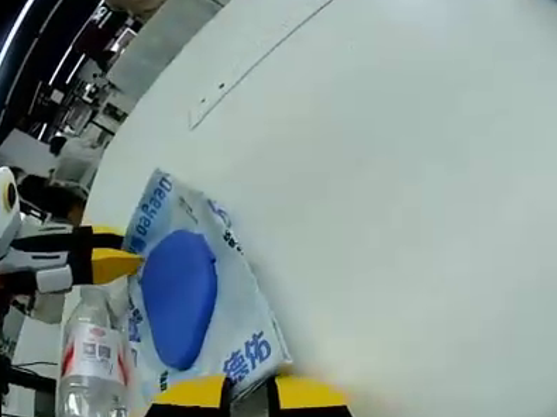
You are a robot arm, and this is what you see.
How far from the camera would you say the spot at 144,372 is?
17.3 cm
distance from camera to the spot at 14,321?
169.4 cm
How far apart, point to point, are the spot at 144,199 and the spot at 447,137?
23.6 cm
